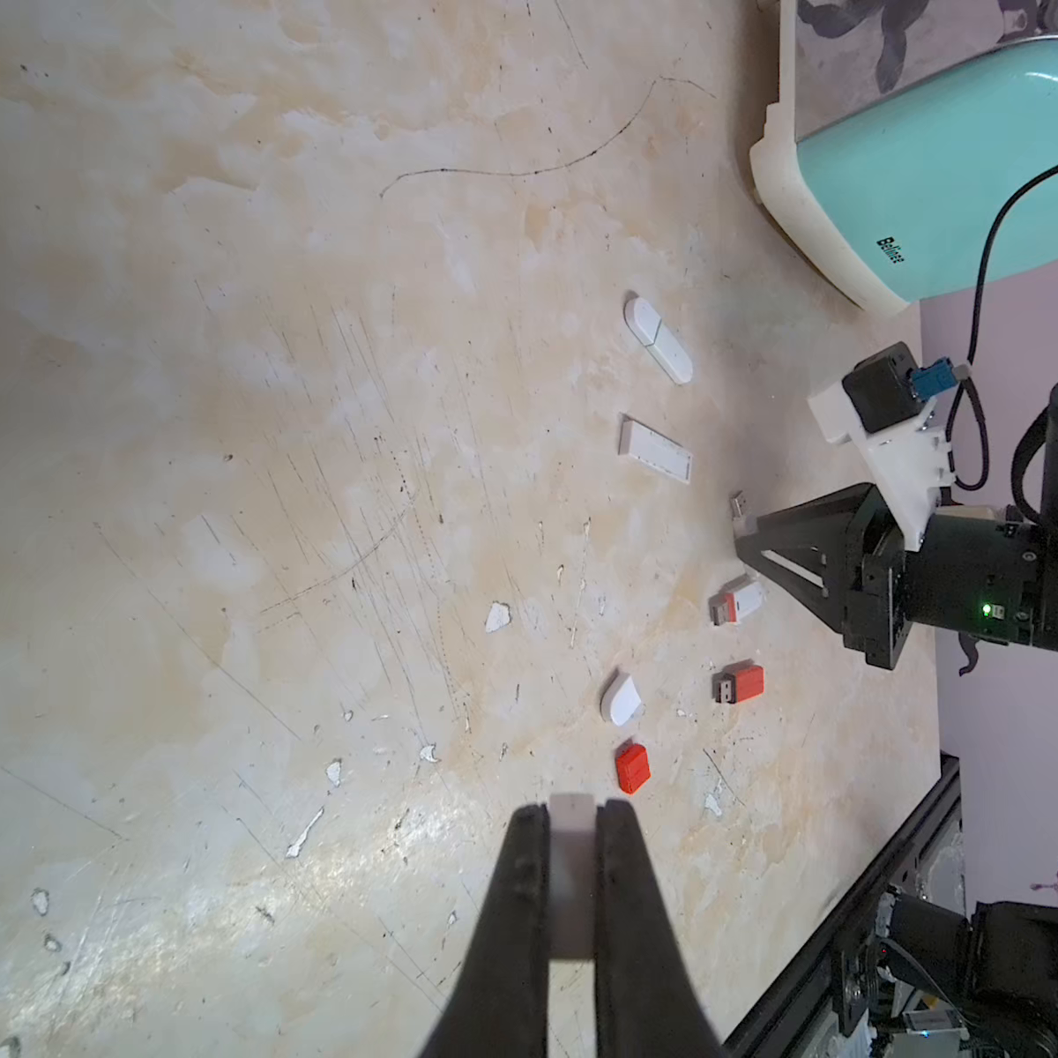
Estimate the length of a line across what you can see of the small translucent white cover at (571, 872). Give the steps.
Real size ~ 2.2 cm
Opposite edges: (571, 793), (571, 961)
Apparent size = 961 - 793 = 168 px
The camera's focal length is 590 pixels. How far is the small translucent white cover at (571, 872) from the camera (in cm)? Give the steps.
Depth = focal length * real size / apparent size = 590 * 2.2 / 168 = 7.7 cm
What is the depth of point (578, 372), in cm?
28.8
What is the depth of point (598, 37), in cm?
30.7
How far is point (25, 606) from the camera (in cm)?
14.4
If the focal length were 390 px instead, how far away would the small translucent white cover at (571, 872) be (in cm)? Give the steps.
Depth = focal length * real size / apparent size = 390 * 2.2 / 168 = 5.1 cm
